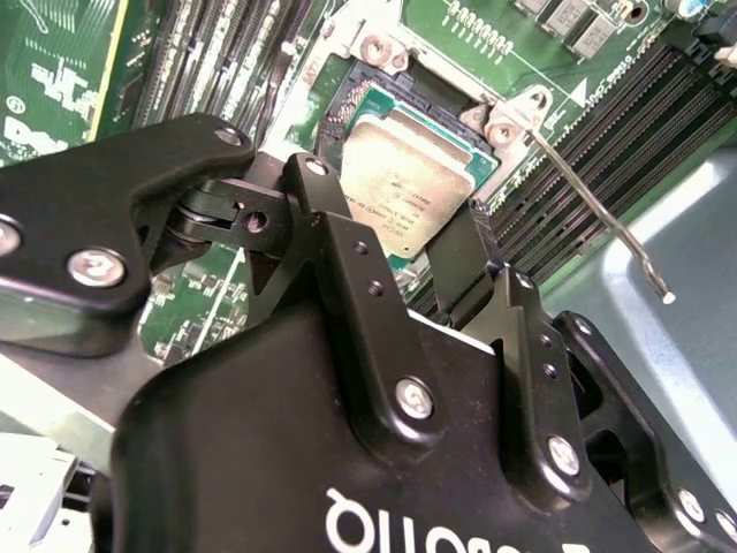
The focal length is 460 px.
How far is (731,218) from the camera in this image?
14.4cm

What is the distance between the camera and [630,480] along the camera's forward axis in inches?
3.67

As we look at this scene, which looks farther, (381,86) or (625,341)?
(625,341)

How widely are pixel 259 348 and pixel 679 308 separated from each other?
0.459ft

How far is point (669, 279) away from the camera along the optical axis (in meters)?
0.15

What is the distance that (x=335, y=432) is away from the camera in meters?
0.07

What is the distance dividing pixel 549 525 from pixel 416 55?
0.377 ft

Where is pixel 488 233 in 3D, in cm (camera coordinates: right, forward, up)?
(3.9, 14.3, 1.3)

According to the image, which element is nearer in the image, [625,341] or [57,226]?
[57,226]

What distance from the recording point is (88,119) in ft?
0.48

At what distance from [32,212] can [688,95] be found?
16.8cm

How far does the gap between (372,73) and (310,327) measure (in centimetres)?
8.6

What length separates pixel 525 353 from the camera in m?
0.09

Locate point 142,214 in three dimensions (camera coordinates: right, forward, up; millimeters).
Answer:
(-40, 81, 11)

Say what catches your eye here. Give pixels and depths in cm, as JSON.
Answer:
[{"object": "thin locking lever", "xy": [578, 186], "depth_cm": 11.7}]

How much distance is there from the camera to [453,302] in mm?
140

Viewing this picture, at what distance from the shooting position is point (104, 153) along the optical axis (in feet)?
0.27

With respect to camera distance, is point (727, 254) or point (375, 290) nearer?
point (375, 290)
